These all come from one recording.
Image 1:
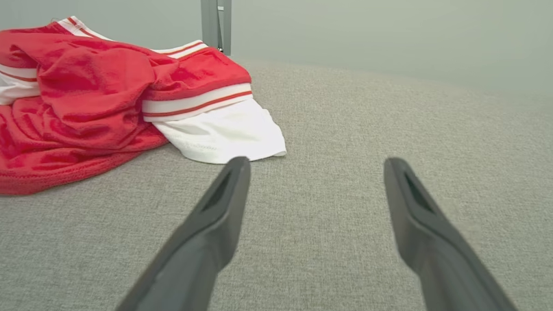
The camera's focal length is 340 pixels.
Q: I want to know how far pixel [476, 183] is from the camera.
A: 27.9 cm
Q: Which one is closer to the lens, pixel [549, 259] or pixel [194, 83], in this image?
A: pixel [549, 259]
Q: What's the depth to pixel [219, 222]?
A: 7.9 cm
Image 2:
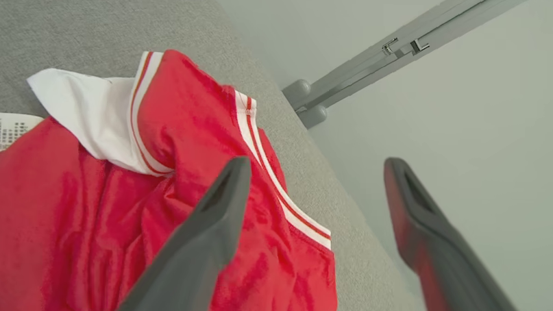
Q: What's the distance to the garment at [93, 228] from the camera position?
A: 18.4 cm
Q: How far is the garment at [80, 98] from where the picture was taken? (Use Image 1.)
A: 26.7 cm
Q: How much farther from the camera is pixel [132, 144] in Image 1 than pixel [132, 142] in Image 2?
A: 6.4 cm
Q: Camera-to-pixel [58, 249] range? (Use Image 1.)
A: 21.7 cm
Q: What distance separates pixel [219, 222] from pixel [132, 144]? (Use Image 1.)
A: 21.4 cm
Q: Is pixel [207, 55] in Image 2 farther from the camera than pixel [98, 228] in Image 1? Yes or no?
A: yes
